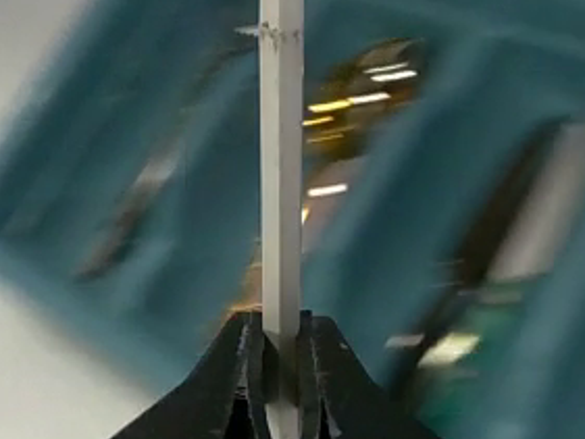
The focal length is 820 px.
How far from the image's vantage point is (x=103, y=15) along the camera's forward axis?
0.581 m

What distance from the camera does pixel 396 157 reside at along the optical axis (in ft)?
1.561

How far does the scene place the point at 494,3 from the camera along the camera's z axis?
0.448m

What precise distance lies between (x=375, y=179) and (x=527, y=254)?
9.4 cm

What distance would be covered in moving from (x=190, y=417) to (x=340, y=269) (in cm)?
36.9

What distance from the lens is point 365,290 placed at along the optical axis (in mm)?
477

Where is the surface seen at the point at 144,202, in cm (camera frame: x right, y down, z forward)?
(-9.2, -1.0, 51.0)

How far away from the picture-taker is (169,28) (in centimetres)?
61.4

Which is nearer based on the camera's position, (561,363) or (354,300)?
(561,363)

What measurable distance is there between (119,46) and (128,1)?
0.033 m

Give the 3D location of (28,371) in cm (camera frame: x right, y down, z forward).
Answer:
(-18.2, 10.4, 56.1)

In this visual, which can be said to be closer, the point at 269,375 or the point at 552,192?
the point at 269,375

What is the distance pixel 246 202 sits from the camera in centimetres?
53.7

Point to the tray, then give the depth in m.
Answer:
(15, 229), 0.574 m

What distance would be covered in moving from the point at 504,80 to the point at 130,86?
275 millimetres

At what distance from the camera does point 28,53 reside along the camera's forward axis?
702 mm

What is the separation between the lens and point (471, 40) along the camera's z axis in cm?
47.4

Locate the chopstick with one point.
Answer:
(280, 34)

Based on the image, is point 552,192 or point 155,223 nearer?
point 552,192
